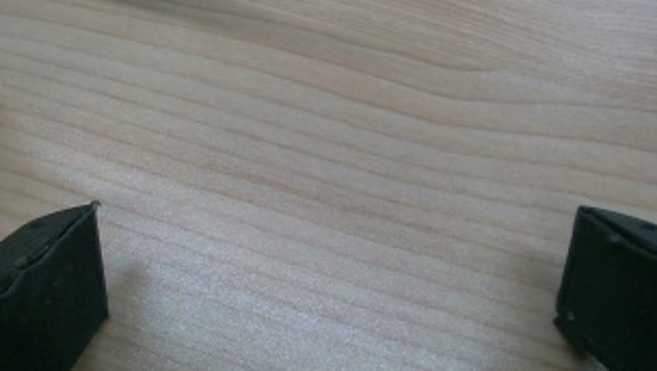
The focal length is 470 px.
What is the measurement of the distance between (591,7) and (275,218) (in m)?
0.111

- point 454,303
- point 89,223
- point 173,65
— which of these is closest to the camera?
point 89,223

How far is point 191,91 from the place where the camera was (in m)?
0.119

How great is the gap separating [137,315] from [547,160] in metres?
0.099

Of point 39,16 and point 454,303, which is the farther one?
point 39,16

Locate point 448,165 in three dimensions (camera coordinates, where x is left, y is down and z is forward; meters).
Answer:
(-0.028, -0.005, 0.113)

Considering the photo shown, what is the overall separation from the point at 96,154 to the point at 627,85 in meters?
0.136

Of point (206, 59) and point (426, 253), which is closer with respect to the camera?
point (426, 253)

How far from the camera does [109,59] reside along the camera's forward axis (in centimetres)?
12.2

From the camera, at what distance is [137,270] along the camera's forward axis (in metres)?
0.097

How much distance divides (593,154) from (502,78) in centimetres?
2.9

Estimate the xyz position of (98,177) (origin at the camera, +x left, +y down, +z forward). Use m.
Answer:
(0.054, -0.002, 0.106)

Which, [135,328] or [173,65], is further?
[173,65]

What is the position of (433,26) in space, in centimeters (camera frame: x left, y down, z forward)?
(-2.9, -4.4, 13.4)

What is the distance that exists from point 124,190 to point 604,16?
0.139 meters

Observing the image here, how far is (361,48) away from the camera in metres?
0.129

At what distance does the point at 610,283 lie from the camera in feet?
0.253

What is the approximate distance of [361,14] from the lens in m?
0.135

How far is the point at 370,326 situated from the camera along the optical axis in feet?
0.312

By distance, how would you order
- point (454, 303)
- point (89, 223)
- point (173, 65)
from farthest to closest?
1. point (173, 65)
2. point (454, 303)
3. point (89, 223)

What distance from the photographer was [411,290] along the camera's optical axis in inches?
3.90

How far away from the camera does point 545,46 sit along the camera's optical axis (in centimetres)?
13.3

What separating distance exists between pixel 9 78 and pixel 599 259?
0.139 m
